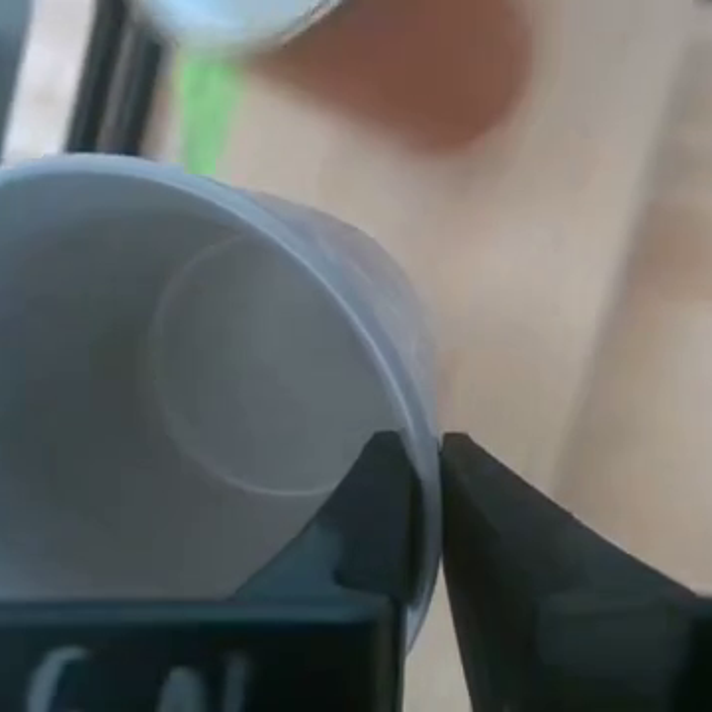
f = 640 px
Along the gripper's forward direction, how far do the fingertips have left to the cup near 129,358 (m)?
About 0.055m.

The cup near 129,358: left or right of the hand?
Left.

